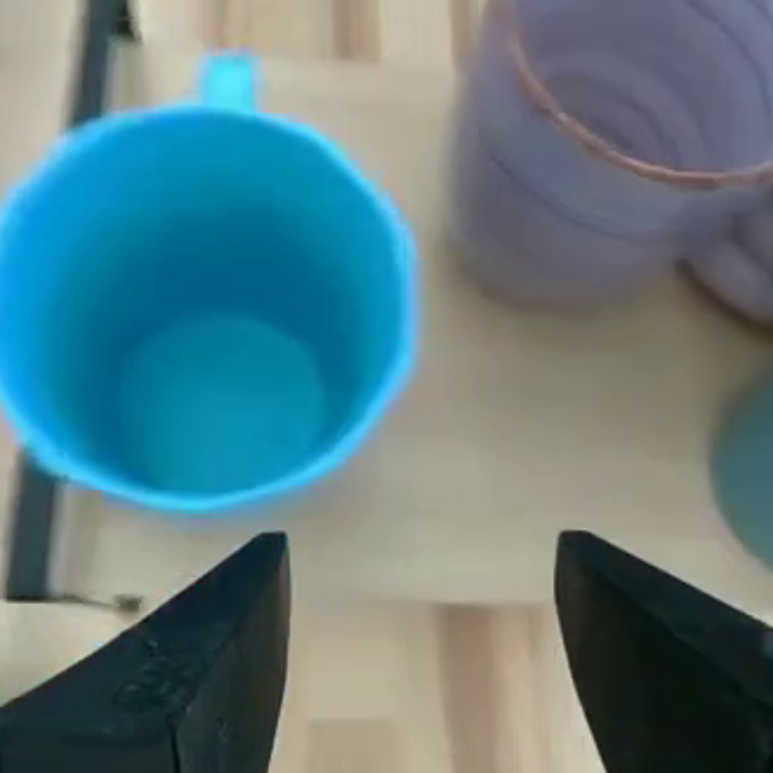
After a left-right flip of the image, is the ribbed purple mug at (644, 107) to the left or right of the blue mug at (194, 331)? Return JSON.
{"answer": "left"}
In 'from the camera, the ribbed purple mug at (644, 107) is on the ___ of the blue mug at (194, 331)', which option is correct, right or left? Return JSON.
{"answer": "right"}
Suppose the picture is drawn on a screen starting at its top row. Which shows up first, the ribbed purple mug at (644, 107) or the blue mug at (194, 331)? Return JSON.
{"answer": "the ribbed purple mug"}
